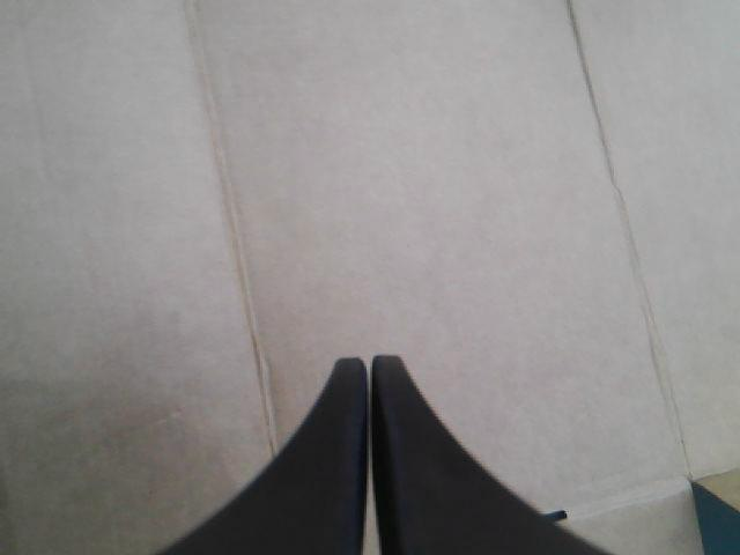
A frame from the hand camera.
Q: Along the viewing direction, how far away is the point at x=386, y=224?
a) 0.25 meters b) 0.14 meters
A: a
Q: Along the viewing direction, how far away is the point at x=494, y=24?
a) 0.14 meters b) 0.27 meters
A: b
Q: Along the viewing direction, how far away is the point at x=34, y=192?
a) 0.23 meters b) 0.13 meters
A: a
